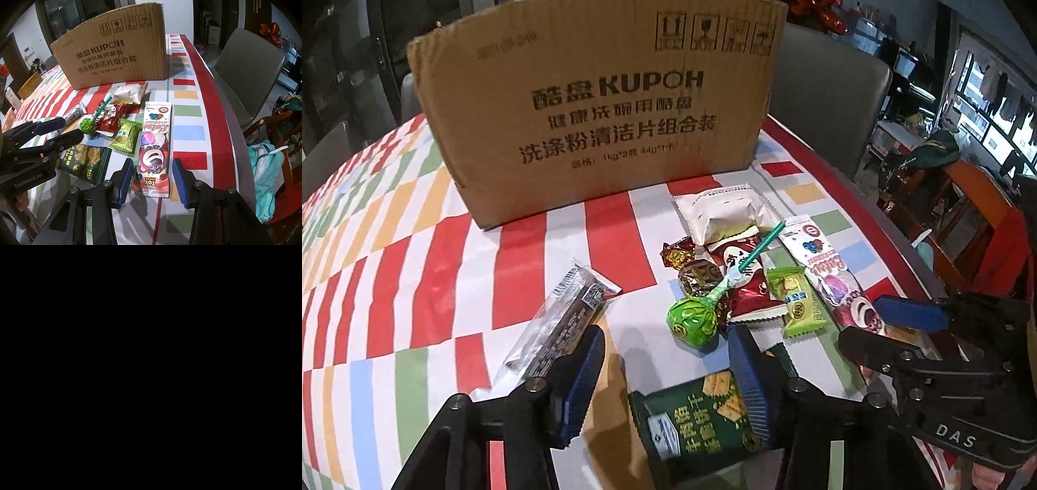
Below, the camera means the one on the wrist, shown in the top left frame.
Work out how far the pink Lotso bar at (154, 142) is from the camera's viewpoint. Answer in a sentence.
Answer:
The pink Lotso bar at (154, 142) is at a depth of 5.2 inches.
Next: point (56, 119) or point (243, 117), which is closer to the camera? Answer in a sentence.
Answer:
Checking point (56, 119) against point (243, 117), the one with less depth is point (56, 119).
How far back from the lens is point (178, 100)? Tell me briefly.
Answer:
The distance from the camera to point (178, 100) is 6.9 inches.
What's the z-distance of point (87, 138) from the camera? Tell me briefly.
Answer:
Judging by eye, point (87, 138) is 6.3 inches from the camera.
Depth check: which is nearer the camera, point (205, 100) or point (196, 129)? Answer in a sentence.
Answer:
Looking at point (205, 100) and point (196, 129), what sits nearer the lens is point (196, 129).
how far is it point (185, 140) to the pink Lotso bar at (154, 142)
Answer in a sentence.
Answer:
The real-world distance between point (185, 140) and the pink Lotso bar at (154, 142) is approximately 1.6 inches.
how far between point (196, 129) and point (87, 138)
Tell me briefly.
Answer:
The estimated distance from point (87, 138) to point (196, 129) is 6.3 inches.
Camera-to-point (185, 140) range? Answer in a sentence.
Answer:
In this image, the depth of point (185, 140) is roughly 5.5 inches.
